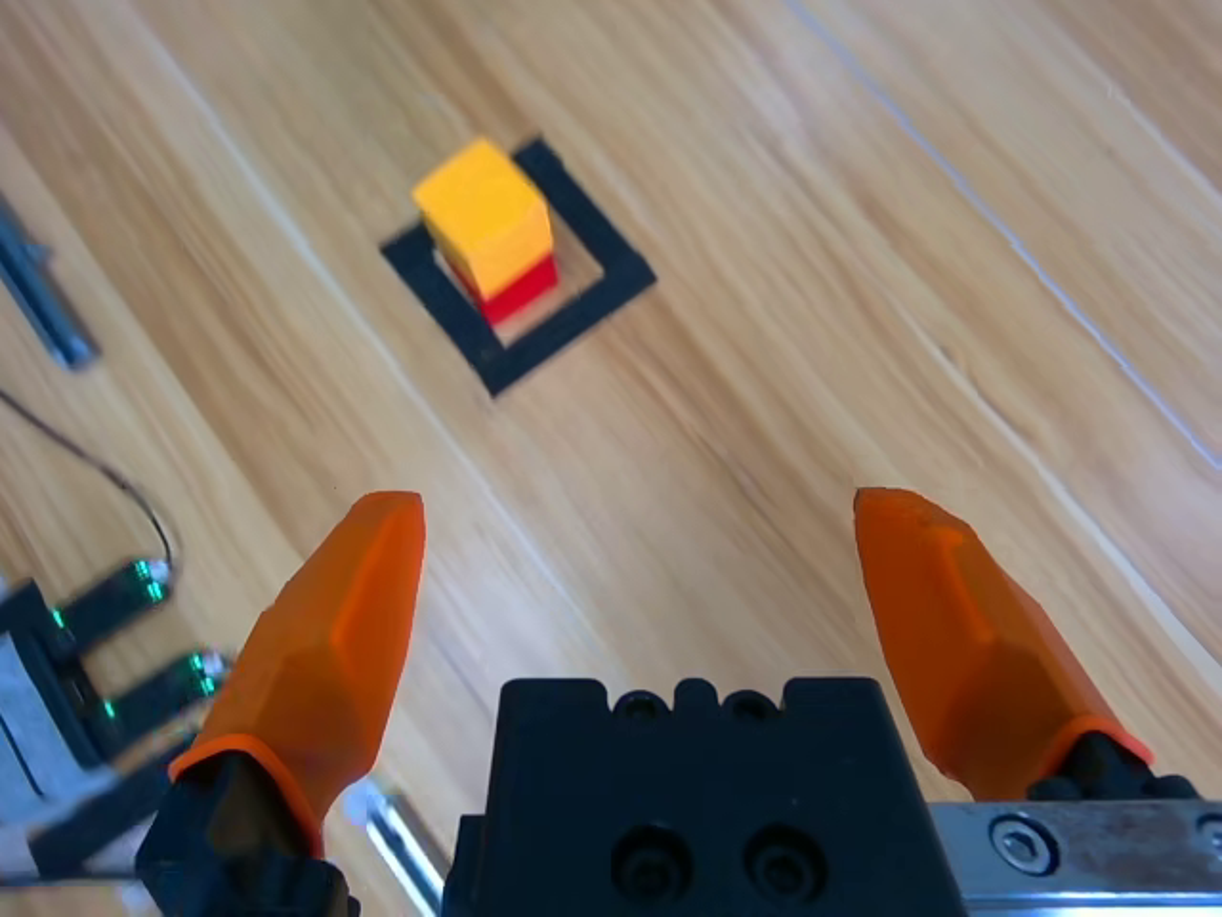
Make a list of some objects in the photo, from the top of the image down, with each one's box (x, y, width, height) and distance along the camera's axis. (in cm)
- black square frame: [382, 138, 275, 259], 37.6 cm
- orange cube: [412, 139, 142, 161], 29.7 cm

